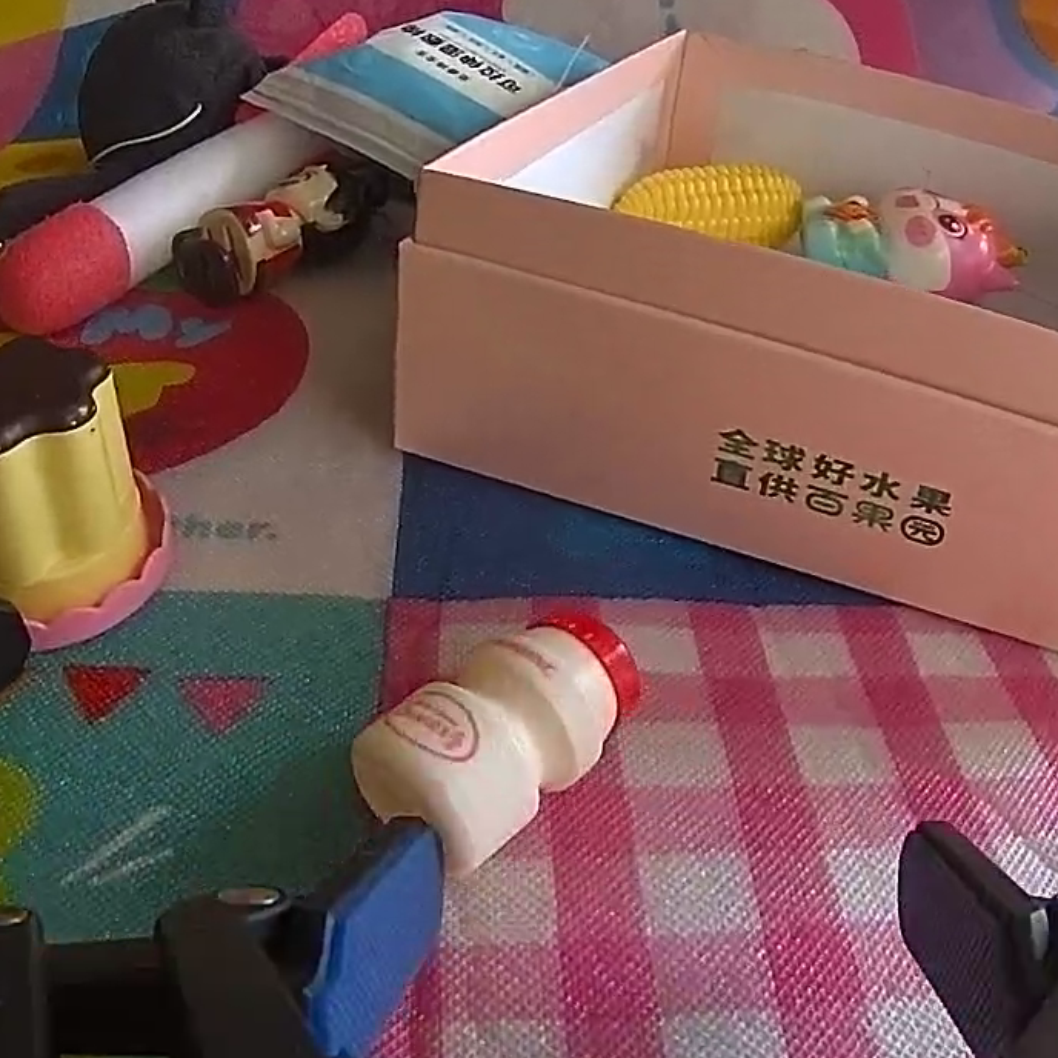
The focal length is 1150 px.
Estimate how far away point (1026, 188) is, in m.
0.355
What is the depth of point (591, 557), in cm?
23.7
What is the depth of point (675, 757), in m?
0.196
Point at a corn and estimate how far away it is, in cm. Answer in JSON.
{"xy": [729, 202], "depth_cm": 34.8}
